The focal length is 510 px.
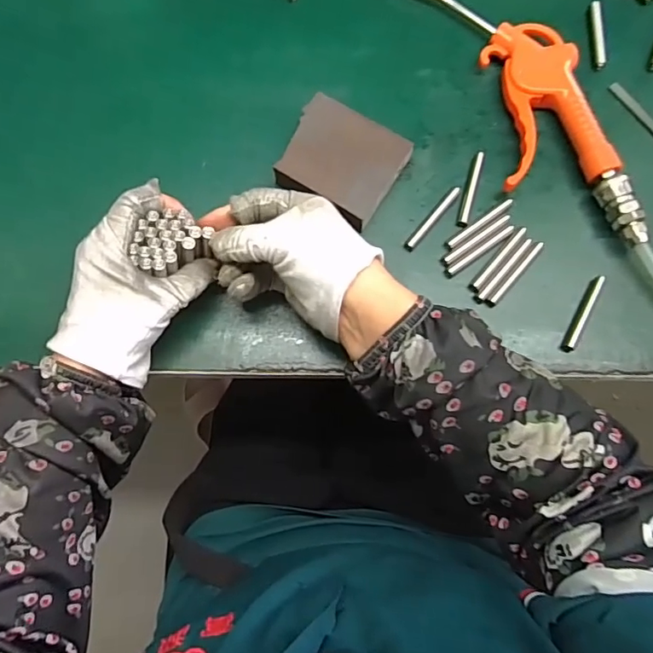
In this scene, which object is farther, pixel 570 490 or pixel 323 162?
pixel 323 162

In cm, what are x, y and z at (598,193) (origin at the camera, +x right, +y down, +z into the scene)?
(19.4, -9.6, 36.6)

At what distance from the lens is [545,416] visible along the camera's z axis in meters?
0.28

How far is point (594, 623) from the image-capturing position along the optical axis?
225 mm

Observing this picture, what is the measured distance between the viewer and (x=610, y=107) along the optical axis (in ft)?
1.31

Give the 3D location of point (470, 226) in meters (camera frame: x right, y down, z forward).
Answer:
(0.104, -0.072, 0.369)

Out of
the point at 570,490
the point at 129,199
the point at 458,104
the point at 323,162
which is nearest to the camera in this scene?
the point at 570,490

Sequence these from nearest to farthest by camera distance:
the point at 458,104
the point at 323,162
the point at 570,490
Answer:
the point at 570,490, the point at 323,162, the point at 458,104

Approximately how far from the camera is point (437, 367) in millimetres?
279

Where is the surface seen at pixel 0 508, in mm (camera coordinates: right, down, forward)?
(-176, 98, 275)

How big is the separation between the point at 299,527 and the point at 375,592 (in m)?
0.18

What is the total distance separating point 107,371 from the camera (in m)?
0.31

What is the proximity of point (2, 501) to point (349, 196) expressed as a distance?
10.92 inches

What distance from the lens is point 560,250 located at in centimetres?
37.2

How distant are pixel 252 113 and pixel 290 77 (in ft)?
0.14

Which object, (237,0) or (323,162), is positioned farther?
(237,0)

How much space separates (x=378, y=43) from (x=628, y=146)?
8.45 inches

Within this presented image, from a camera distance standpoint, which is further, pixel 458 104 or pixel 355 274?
pixel 458 104

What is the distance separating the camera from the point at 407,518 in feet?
1.56

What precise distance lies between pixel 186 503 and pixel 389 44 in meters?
0.44

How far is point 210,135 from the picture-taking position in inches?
15.47

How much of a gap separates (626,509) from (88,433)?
0.966ft

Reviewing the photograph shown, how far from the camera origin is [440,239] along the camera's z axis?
370 mm
